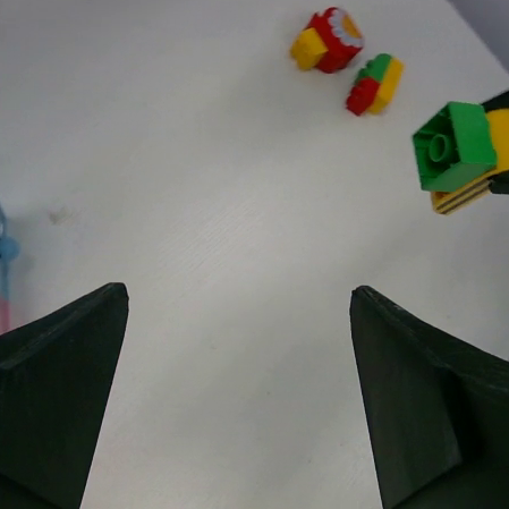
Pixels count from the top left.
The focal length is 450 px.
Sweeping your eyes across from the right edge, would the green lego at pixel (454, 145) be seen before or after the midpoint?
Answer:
Before
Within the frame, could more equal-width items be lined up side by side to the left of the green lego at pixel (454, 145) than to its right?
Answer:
Yes
